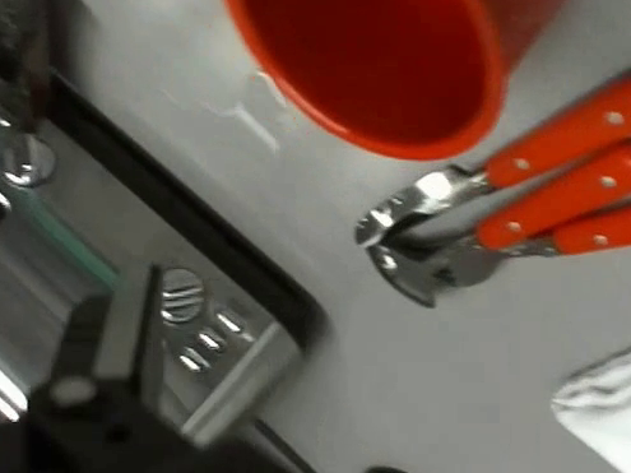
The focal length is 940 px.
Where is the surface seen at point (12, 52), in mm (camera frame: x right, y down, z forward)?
(-183, -111, 546)

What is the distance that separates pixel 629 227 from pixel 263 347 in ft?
0.830

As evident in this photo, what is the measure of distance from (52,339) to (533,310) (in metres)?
0.262

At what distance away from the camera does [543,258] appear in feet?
1.368

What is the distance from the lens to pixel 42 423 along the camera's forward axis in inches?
4.29

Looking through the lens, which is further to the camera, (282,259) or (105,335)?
(282,259)

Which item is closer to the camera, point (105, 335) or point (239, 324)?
point (105, 335)

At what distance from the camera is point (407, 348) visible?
561mm

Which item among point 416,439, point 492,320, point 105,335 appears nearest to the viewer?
point 105,335

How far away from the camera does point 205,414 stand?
0.528 m

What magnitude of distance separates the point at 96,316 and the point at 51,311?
40.7 cm

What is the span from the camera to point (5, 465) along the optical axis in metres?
0.109

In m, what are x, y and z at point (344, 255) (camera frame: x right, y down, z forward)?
(0.016, 0.010, 0.528)

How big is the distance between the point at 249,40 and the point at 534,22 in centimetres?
8.8

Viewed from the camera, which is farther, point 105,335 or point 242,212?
point 242,212

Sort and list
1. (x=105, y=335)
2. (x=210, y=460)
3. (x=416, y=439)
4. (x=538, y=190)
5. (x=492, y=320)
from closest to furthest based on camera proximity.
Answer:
1. (x=210, y=460)
2. (x=105, y=335)
3. (x=538, y=190)
4. (x=492, y=320)
5. (x=416, y=439)

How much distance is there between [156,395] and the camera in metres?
0.130

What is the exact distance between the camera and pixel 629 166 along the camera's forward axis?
0.335m

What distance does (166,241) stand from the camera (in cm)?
56.1

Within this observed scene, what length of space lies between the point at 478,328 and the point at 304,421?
0.990 feet

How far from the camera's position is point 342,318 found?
1.919ft

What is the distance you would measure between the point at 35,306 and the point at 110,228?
0.064 metres

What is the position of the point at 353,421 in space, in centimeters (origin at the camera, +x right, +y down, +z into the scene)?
(2.7, 13.4, 69.4)
